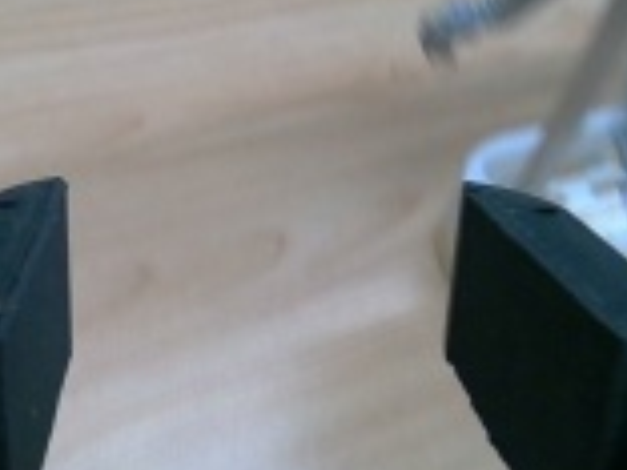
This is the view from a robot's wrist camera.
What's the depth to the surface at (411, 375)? about 23.6 cm
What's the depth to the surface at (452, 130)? about 31.7 cm
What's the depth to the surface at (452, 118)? about 32.2 cm
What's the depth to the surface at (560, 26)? about 38.6 cm
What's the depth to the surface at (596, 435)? about 7.8 cm
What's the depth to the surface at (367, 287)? about 25.5 cm
